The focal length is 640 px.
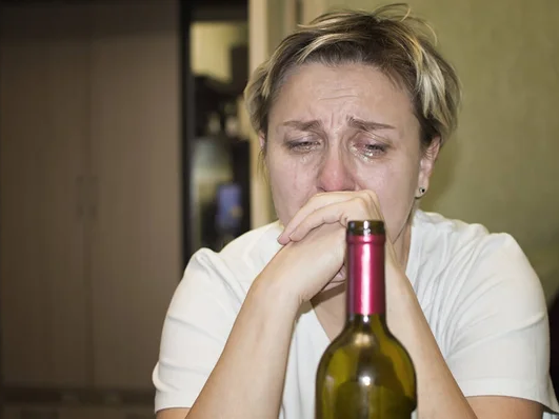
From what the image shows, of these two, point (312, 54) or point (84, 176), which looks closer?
point (312, 54)

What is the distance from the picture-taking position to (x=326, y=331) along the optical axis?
1.17 m

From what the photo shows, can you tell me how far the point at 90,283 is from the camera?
390 cm

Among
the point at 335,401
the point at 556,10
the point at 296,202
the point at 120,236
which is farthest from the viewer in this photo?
the point at 120,236

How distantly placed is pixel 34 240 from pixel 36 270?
7.2 inches

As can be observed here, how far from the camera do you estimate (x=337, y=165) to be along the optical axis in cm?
97

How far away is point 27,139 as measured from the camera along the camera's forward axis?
13.0 ft

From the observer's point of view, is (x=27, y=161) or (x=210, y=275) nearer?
(x=210, y=275)

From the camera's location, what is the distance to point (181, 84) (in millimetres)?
3830

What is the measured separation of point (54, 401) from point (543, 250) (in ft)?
9.77

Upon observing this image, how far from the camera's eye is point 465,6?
94.9 inches

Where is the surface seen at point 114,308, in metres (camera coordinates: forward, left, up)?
(3.86, 0.99, -0.60)

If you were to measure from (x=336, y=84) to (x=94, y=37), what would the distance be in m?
3.21

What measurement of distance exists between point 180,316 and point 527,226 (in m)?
1.79

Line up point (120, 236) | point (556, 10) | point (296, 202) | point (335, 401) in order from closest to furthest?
point (335, 401) → point (296, 202) → point (556, 10) → point (120, 236)

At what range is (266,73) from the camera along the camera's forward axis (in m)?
1.17

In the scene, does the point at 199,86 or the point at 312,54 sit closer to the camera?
the point at 312,54

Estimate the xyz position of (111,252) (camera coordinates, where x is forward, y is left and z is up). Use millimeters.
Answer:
(3872, 1011, -256)

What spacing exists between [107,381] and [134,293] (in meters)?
0.56

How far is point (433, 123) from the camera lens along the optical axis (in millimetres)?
1130

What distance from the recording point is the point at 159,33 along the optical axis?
3.81 m

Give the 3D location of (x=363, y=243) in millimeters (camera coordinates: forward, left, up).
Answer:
(483, -63, -26)

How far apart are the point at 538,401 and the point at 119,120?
3.30 m
